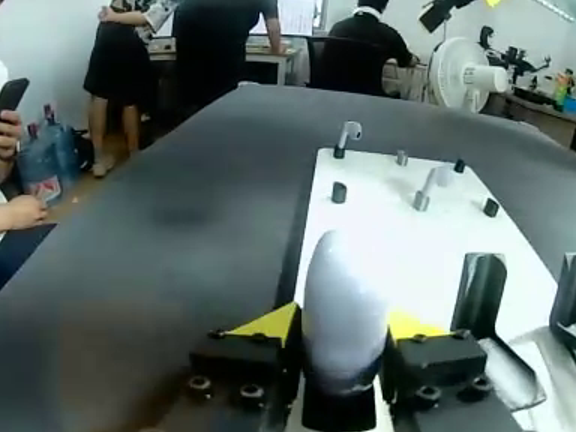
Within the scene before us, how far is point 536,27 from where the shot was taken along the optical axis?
6.064 feet

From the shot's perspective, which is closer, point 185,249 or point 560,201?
point 185,249

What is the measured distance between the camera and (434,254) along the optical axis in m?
0.17

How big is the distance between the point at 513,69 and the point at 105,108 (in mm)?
2506

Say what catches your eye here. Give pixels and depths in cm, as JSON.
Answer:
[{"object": "earbud case", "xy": [342, 293], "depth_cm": 7.8}, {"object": "white board", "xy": [369, 210], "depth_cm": 21.1}]

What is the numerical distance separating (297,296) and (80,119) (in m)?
2.92

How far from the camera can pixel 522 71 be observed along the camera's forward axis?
133.9 centimetres

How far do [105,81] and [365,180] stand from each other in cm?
182.0

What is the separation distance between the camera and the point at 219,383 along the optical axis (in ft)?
0.25

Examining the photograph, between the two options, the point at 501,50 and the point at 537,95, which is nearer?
the point at 537,95

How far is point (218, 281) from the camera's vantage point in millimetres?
161

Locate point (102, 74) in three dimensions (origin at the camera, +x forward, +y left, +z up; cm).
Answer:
(144.8, 109.6, 75.8)

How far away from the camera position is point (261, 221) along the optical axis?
8.23 inches

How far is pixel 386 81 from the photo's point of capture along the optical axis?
197.1cm

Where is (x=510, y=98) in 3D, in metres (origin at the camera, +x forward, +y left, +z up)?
(1.228, -1.119, 0.589)

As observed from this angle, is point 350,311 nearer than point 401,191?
Yes

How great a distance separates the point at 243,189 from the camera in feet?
0.80

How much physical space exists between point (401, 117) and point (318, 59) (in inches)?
50.00
